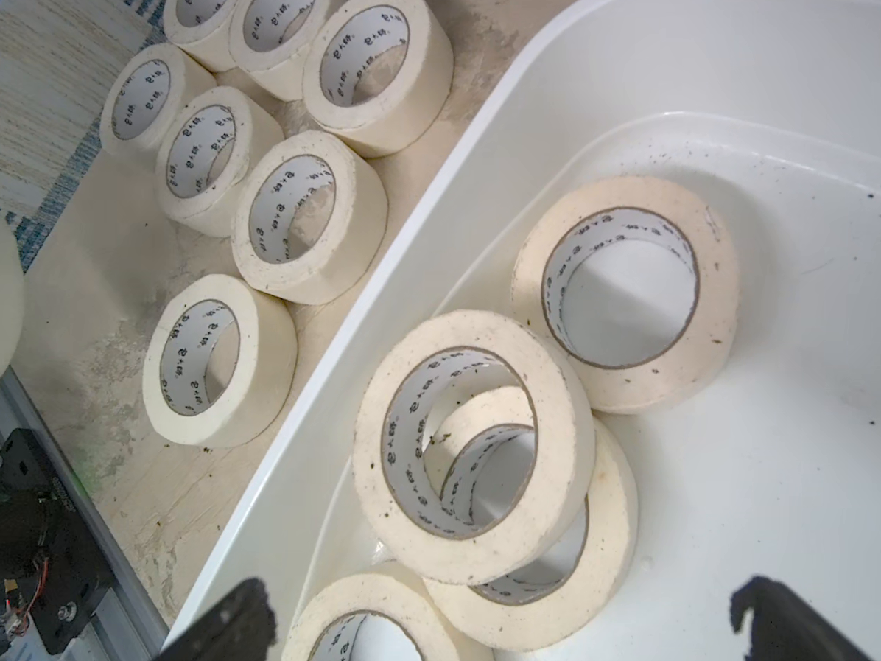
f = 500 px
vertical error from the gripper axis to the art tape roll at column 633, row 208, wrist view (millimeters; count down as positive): -24
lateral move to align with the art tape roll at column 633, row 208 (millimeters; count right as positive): 64
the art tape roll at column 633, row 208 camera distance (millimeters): 265
